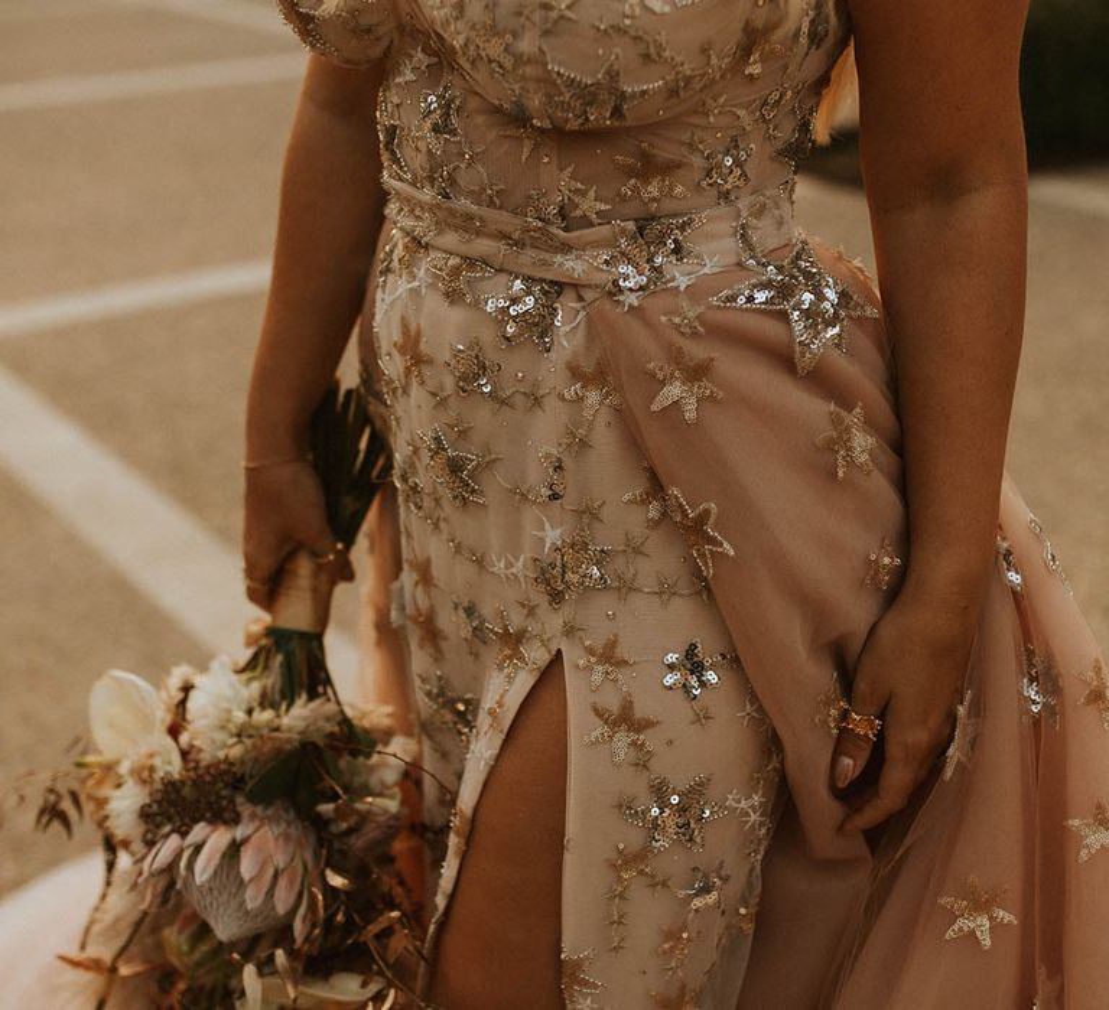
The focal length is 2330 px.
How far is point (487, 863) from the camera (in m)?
1.35
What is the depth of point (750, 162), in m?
1.26
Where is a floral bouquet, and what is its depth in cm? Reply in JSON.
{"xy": [251, 804], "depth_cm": 153.5}
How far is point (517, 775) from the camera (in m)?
1.33
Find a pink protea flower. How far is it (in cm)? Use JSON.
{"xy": [246, 872], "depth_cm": 149.2}
